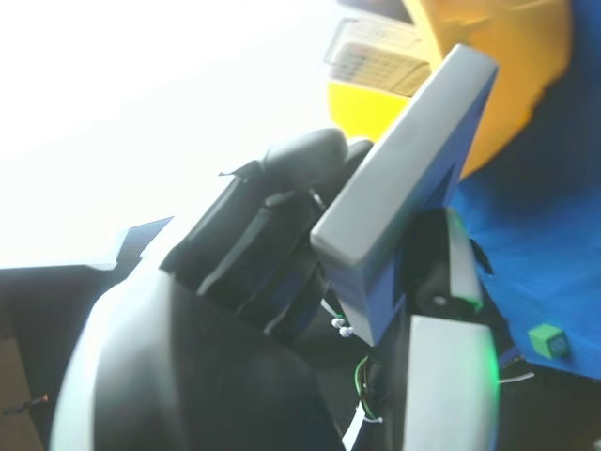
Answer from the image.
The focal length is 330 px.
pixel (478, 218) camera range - 38.8 centimetres
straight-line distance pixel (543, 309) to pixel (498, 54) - 29.1 centimetres
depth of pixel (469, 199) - 38.9 centimetres
